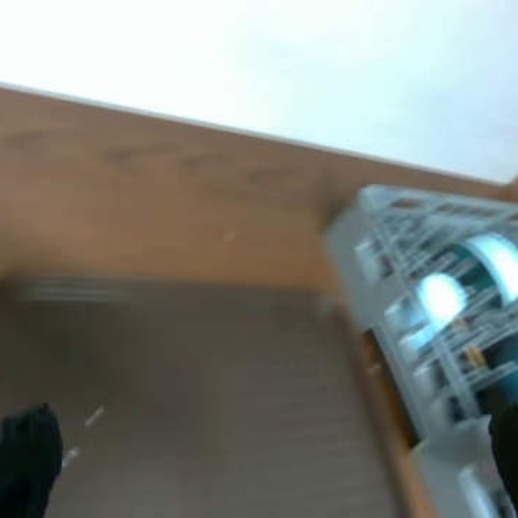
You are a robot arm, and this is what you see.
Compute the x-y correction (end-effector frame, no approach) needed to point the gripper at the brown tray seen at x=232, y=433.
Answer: Left by 3.9 centimetres / down by 27.7 centimetres.
